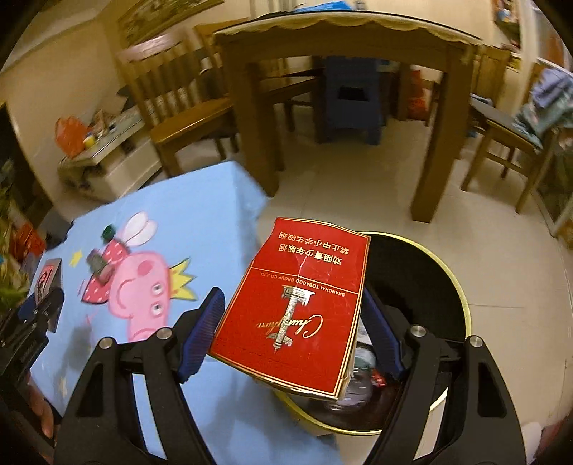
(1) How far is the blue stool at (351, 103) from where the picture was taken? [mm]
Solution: ~1103 millimeters
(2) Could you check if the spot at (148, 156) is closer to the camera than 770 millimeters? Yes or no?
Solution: no
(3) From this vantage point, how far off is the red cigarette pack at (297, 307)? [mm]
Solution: ~93 millimeters
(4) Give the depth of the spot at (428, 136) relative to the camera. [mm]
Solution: ~1331 millimeters
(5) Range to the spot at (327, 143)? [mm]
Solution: ~1328 millimeters
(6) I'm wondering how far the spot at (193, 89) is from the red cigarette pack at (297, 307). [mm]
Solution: ~1339 millimeters
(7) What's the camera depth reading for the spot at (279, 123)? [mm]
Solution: ~1631 millimeters
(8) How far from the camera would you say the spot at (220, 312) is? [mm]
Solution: ~102 millimeters
